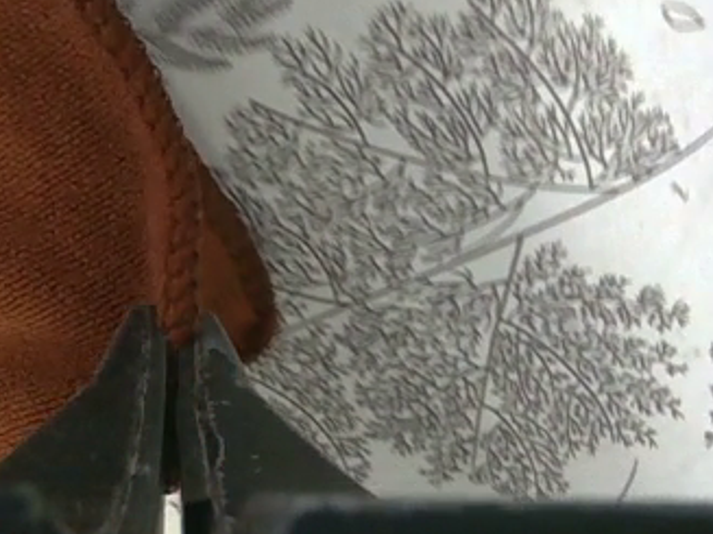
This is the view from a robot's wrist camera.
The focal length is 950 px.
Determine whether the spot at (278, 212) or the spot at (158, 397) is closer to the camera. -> spot at (158, 397)
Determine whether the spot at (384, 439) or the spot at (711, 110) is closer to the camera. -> spot at (711, 110)
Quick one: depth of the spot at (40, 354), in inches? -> 7.0
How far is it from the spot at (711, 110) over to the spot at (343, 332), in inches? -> 3.0
